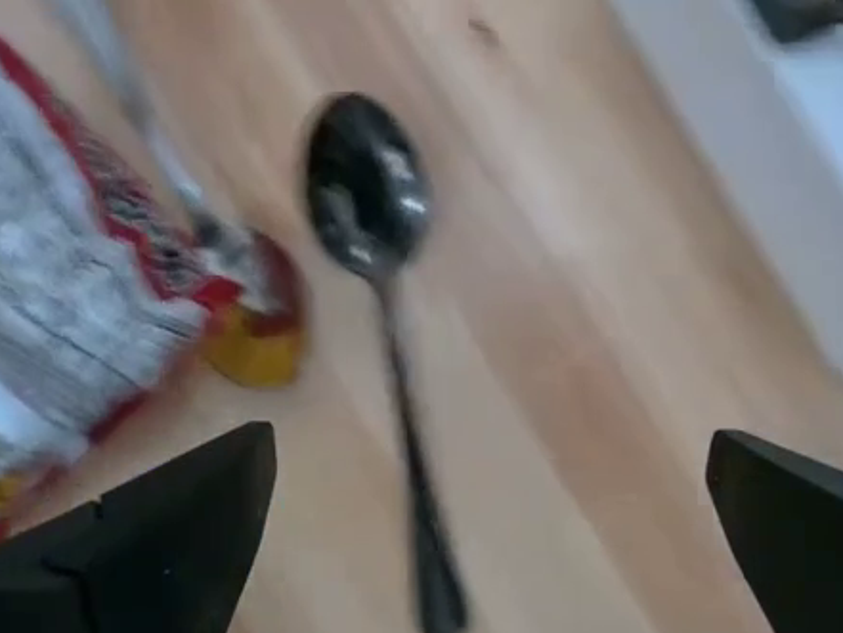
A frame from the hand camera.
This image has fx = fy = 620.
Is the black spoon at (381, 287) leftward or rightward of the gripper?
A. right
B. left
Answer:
B.
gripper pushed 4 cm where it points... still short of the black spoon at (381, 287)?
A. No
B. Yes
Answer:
B.
